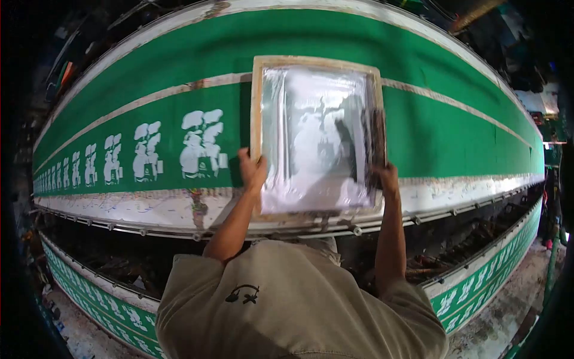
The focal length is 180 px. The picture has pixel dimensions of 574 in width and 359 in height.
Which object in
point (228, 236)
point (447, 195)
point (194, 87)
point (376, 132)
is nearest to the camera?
point (228, 236)

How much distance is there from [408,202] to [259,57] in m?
0.800

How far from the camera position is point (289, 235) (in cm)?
61.2

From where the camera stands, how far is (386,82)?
622 mm

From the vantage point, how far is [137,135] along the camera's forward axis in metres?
0.575

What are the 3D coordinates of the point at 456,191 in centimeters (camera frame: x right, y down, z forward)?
(85.3, 3.4, 68.1)

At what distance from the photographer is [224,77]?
596 mm

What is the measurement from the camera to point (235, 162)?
61.7 centimetres

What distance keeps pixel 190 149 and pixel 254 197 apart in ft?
1.102

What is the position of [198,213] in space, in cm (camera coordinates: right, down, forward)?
(-35.8, 10.9, 62.7)

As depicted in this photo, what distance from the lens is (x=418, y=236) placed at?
4.775 feet

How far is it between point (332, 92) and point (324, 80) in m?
0.055

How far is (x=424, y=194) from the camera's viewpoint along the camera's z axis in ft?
2.204

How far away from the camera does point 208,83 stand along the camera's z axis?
1.953ft

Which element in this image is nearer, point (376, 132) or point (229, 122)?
point (376, 132)

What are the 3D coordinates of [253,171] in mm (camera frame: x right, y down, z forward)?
(-114, -37, 514)

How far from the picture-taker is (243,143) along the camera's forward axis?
62.5 cm

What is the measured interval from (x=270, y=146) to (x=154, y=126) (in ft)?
1.714

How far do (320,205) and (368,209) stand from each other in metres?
0.180

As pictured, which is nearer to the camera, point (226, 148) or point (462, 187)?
point (226, 148)

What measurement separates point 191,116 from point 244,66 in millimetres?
281

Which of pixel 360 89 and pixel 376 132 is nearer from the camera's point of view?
pixel 376 132

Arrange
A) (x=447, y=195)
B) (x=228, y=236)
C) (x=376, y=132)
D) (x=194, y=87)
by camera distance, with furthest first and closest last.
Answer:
(x=447, y=195) → (x=194, y=87) → (x=376, y=132) → (x=228, y=236)
